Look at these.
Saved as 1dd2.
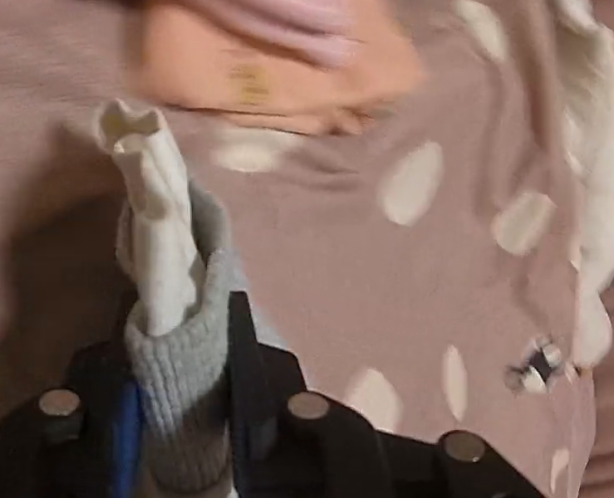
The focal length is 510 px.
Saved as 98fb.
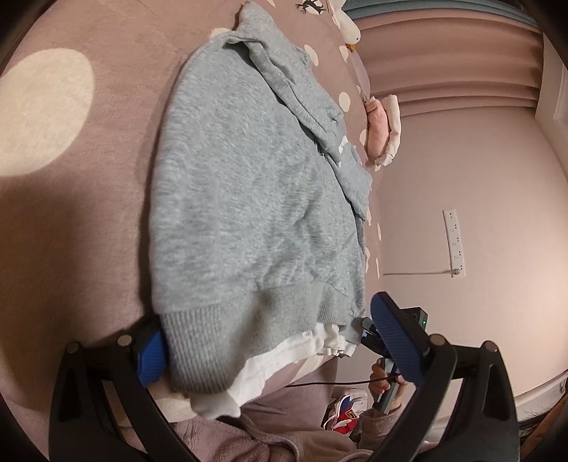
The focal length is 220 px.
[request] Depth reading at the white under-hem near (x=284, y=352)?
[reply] 14.2 centimetres
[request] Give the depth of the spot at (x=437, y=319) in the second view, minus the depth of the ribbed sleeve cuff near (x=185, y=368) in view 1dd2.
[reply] 82.0 centimetres
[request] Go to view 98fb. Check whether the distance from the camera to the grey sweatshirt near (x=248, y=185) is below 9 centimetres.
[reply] no
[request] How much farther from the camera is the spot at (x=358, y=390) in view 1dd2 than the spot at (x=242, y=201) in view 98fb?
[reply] 13.5 centimetres
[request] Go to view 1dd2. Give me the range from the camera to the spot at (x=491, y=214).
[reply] 45.4 centimetres
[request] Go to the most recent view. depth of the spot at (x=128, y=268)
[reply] 7.5 centimetres
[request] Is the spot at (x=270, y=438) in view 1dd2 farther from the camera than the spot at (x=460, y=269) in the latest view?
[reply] no
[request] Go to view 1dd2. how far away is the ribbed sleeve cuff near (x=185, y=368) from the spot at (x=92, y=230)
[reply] 7.7 centimetres
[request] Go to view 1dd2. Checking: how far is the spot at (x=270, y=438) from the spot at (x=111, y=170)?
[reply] 10.9 centimetres
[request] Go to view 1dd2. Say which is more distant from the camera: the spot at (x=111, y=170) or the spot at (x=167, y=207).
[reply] the spot at (x=111, y=170)
